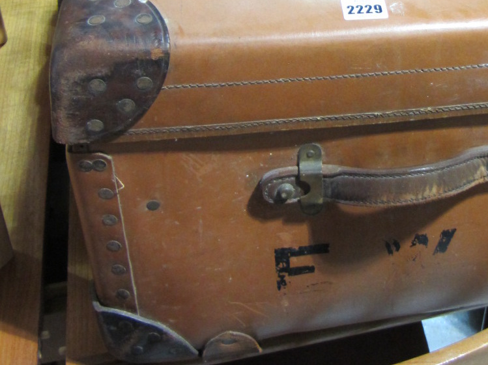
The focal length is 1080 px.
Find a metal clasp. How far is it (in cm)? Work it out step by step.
Location: (311, 177)
Opposite edges: (309, 144), (312, 215)
Size in the image = sqrt((312 - 309)^2 + (215 - 144)^2) = 71 px
True size: about 5.8 cm
Distance from the camera = focal length * true size / size in the image = 1080 * 5.8 / 71 = 88.2 cm
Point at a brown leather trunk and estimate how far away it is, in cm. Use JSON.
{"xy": [385, 94], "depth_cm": 85.2}
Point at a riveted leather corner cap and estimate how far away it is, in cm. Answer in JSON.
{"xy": [105, 64], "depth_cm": 79.5}
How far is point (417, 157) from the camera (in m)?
0.900
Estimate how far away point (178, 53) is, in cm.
80.8
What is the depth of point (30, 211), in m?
1.053
